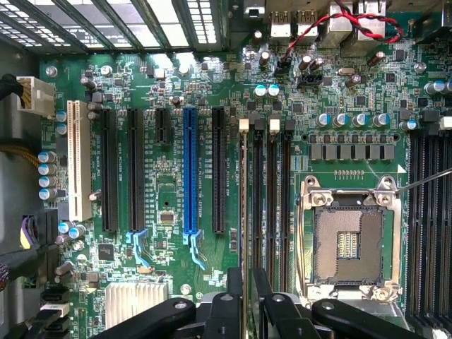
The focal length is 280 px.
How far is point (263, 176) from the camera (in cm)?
20.6
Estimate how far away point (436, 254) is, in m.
0.20
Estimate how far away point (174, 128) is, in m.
0.21
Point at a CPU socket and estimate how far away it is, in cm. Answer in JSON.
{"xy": [349, 244], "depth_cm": 20.6}
